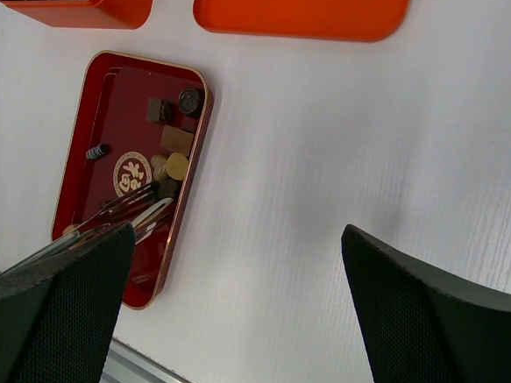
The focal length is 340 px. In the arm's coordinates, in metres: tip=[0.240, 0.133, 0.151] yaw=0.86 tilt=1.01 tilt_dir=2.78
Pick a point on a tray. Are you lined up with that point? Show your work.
Tray: at (342, 10)
Where the gripper would land if lowered straight down: (322, 219)
Gap right in the picture ≈ 0.019 m
Gap up in the picture ≈ 0.160 m
Picture right, in the arm's axes = (cos(yaw), sin(yaw)) = (cos(0.86), sin(0.86)) = (0.652, 0.758)
Picture up, in the arm's axes = (-sin(yaw), cos(yaw)) = (-0.758, 0.652)
Move = gap right · picture right + gap up · picture up = 0.019 · (0.652, 0.758) + 0.160 · (-0.758, 0.652) = (-0.109, 0.119) m
Goal = tip + move = (0.240, 0.133) + (-0.109, 0.119) = (0.131, 0.252) m
Length of the move = √((-0.109)² + 0.119²) = 0.161 m
Lined up (within 0.02 m)? 0.161 ≥ 0.02, so no
